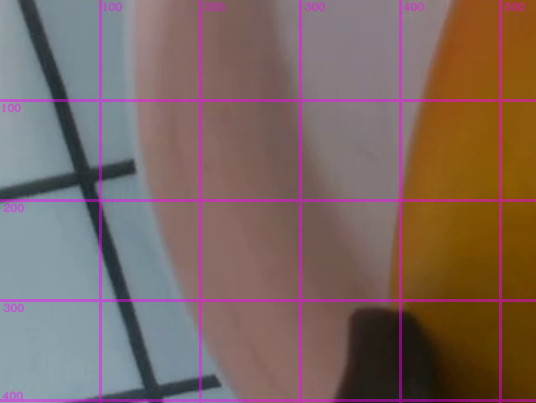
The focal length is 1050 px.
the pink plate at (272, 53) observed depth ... 16.3 cm
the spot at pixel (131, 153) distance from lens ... 17.5 cm
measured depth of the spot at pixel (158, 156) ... 15.3 cm
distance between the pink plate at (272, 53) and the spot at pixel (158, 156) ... 2.5 cm
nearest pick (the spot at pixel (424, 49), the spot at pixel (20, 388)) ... the spot at pixel (424, 49)
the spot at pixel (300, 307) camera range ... 16.8 cm
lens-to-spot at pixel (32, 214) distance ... 18.0 cm
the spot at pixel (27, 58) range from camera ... 17.3 cm
